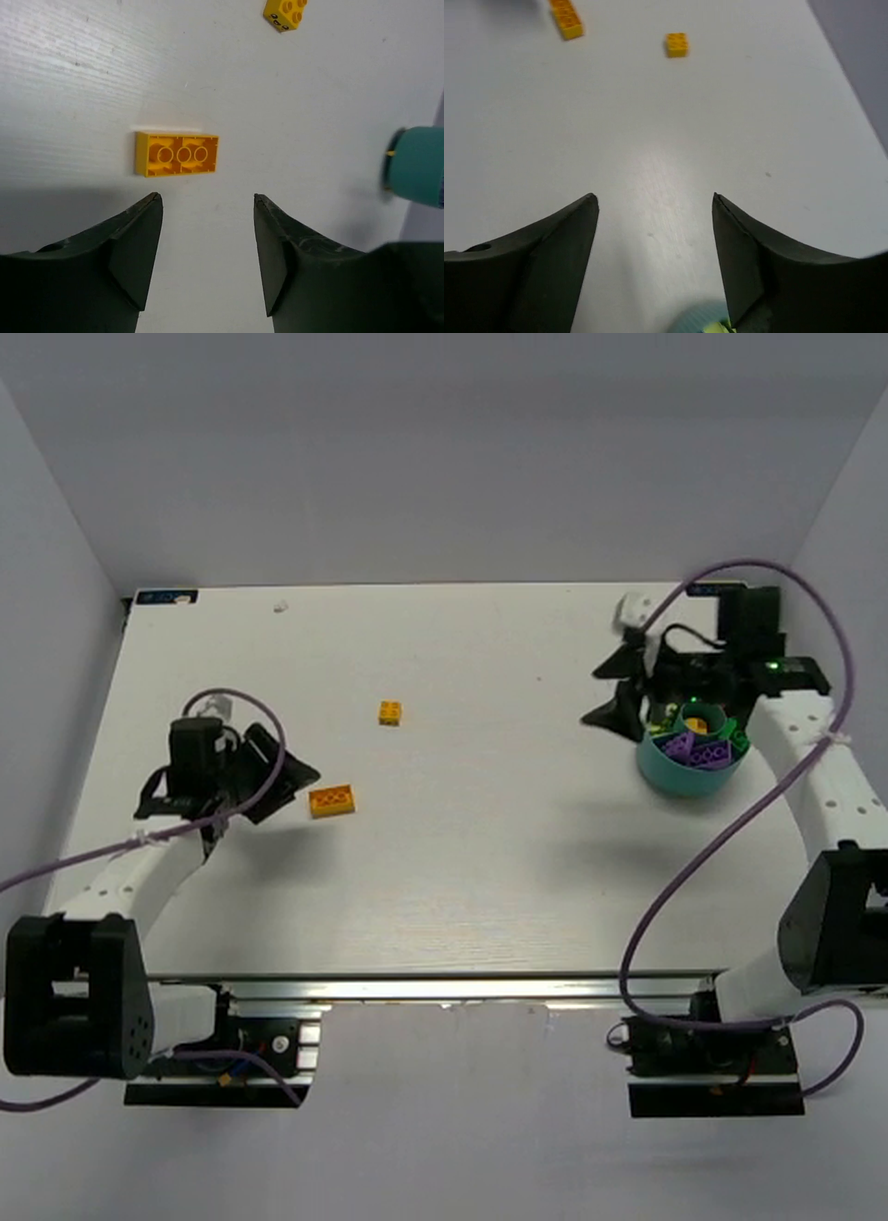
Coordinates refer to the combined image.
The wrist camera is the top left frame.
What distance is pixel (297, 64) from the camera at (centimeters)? 30.2 cm.
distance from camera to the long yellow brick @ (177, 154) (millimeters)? 209 mm.
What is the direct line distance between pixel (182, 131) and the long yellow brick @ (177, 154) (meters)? 0.030 m.
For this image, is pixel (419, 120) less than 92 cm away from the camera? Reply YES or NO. YES.
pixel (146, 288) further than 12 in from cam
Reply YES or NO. NO.
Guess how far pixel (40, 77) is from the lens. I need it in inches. 6.4 in.
